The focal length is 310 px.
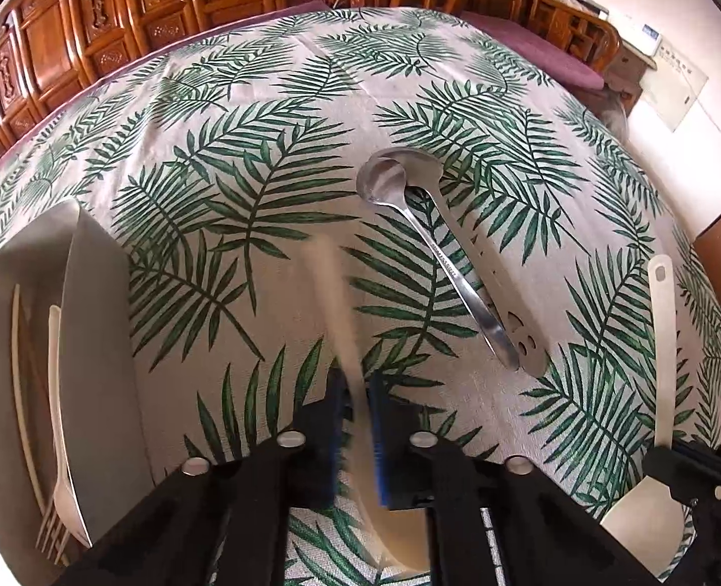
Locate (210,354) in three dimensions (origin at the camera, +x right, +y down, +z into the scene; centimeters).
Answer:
(-7.0, 2.8, 13.1)

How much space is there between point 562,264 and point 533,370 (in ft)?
0.238

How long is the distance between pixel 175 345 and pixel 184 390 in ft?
0.077

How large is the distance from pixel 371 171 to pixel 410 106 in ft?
0.303

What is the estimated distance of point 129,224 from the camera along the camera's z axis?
0.534 ft

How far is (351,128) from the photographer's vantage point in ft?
0.657

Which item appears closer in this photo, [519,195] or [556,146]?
[519,195]

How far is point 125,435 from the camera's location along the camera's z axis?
0.318 feet

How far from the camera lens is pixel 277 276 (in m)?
0.149

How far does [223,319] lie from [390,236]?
9.4 centimetres

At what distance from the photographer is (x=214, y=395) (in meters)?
0.124

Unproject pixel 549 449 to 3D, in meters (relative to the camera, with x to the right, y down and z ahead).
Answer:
(0.092, 0.075, 0.116)

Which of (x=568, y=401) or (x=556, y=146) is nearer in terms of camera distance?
(x=568, y=401)

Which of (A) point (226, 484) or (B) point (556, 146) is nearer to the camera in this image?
(A) point (226, 484)

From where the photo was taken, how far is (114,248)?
13.3 centimetres

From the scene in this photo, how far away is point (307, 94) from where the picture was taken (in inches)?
8.76

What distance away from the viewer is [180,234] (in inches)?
6.26

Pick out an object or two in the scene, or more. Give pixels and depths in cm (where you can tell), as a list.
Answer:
- cream fork (59,444)
- grey tray (100,363): 9.7 cm
- cream plastic spoon (332,293): 14.7 cm
